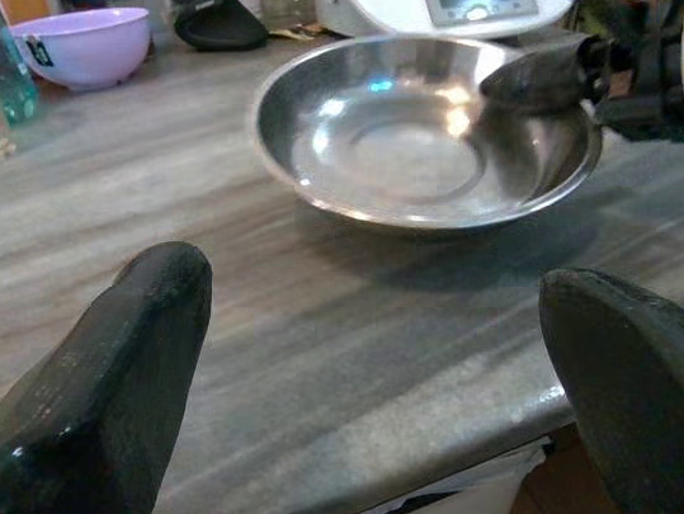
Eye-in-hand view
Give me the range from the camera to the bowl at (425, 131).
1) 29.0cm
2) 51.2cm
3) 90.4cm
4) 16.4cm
1
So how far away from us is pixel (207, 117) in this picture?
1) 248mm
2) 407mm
2
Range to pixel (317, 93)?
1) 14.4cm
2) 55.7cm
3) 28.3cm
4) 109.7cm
3
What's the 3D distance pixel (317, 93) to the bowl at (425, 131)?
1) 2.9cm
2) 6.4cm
2
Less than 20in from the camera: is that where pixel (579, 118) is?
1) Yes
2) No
1
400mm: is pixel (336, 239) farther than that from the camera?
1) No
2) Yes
1
